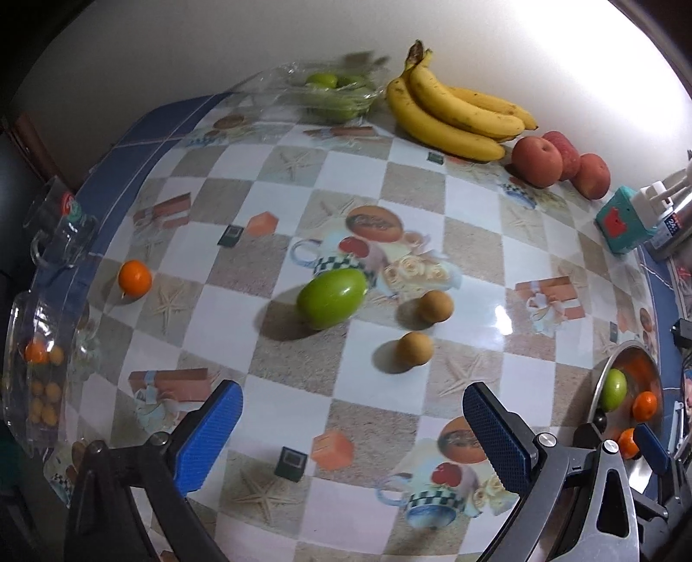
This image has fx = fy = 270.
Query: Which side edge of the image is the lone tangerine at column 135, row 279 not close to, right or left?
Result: Right.
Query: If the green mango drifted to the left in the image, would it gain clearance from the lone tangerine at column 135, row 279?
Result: No.
